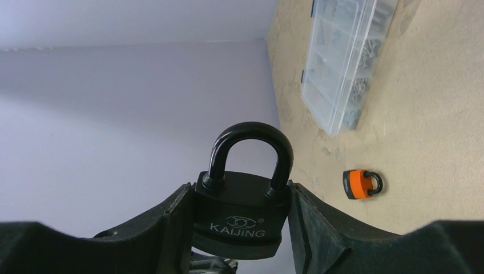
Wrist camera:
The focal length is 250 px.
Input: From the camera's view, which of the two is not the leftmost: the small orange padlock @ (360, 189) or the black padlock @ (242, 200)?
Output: The small orange padlock
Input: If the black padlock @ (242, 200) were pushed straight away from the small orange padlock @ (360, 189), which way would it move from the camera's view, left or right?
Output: Left
